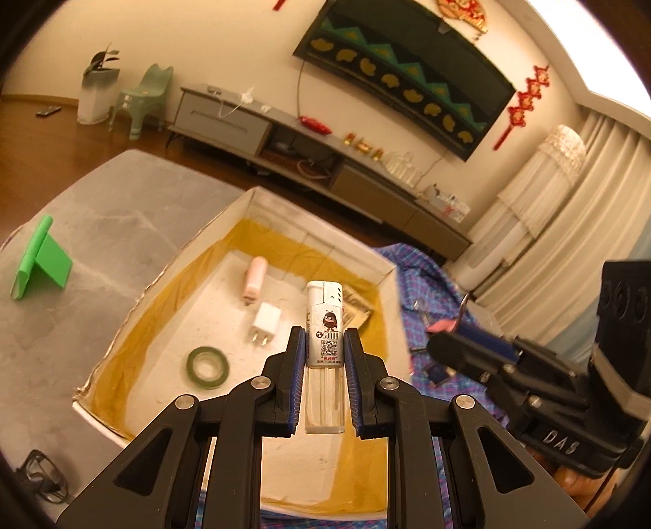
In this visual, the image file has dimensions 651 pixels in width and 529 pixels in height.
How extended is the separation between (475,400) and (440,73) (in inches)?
72.88

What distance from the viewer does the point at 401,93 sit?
4.153 ft

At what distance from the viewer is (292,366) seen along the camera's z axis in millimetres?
89

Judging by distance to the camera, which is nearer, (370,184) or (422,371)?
(422,371)

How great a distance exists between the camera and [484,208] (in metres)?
1.889

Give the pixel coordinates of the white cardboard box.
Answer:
(228, 222)

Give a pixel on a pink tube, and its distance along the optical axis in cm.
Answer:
(255,281), 31.8 cm

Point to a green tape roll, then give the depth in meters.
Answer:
[206, 362], 0.239 meters

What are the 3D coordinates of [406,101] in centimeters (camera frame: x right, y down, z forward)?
(55.4, -109.8, 129.6)

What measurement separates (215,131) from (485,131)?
6.086ft

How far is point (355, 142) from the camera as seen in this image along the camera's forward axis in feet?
5.295

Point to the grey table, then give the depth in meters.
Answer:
(122, 195), 0.328 meters

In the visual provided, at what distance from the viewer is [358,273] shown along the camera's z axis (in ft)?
1.166

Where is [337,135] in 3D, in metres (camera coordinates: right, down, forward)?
(0.112, -0.944, 1.587)

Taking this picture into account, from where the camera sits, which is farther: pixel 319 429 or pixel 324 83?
pixel 324 83

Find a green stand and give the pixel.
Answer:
(39, 261)

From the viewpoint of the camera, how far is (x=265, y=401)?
7.4 centimetres

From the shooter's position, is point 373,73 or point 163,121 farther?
point 163,121

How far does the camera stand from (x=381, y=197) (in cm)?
150.2

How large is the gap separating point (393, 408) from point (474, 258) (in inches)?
81.90

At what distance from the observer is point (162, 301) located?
0.581 feet

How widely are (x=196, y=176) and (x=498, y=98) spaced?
1.988 metres

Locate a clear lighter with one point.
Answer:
(326, 350)
